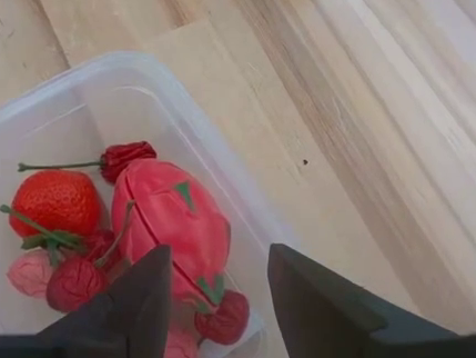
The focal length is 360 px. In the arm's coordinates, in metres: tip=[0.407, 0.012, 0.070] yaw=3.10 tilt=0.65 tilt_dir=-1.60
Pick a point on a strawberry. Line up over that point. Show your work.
Strawberry: at (220, 326)
Where the gripper would land: (218, 267)
Gap right in the picture ≈ 0.001 m
Gap up in the picture ≈ -0.024 m
Picture right, in the arm's axes = (cos(yaw), sin(yaw)) = (cos(3.10), sin(3.10)) = (-0.999, 0.042)
Picture up, in the arm's axes = (-sin(yaw), cos(yaw)) = (-0.042, -0.999)
Move = gap right · picture right + gap up · picture up = 0.001 · (-0.999, 0.042) + (-0.024) · (-0.042, -0.999) = (0.000, 0.024) m
New position = tip + move = (0.407, 0.012) + (0.000, 0.024) = (0.407, 0.036) m
Distance to move = √(0.000² + 0.024²) = 0.024 m
Lined up before moving (within 0.02 m)? 0.024 ≥ 0.02, so no
